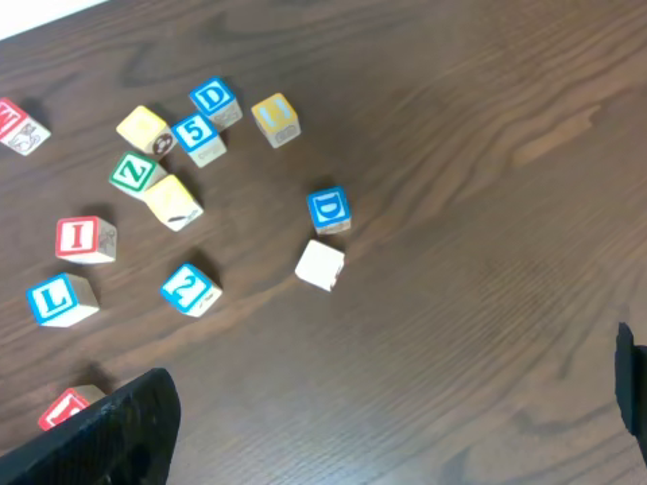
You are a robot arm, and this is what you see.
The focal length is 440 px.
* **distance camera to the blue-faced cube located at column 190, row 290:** 34.3 centimetres
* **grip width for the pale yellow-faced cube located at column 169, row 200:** 3.3 centimetres
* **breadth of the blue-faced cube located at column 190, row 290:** 3.8 centimetres
